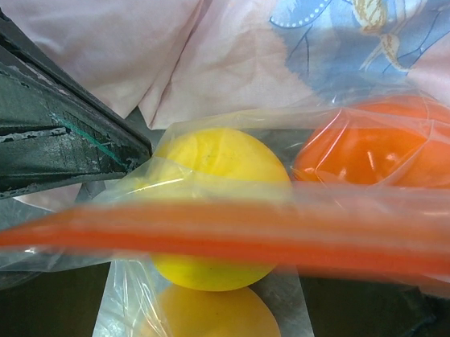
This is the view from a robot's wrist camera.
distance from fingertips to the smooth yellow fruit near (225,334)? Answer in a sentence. The gap between the jaw tips and the smooth yellow fruit near (225,334) is about 50 millimeters.
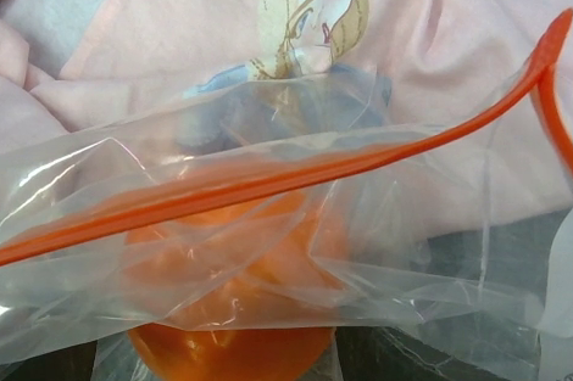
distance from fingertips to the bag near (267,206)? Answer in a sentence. The gap between the jaw tips and the bag near (267,206) is about 37 millimeters.
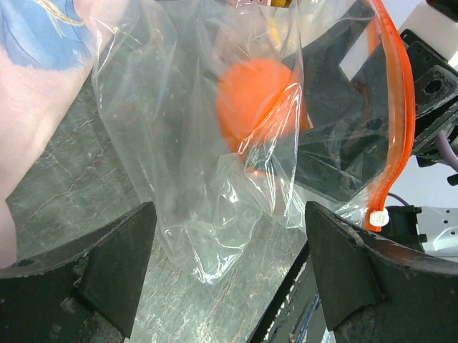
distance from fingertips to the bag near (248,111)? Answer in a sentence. The gap between the jaw tips and the bag near (248,111) is about 73 millimeters.
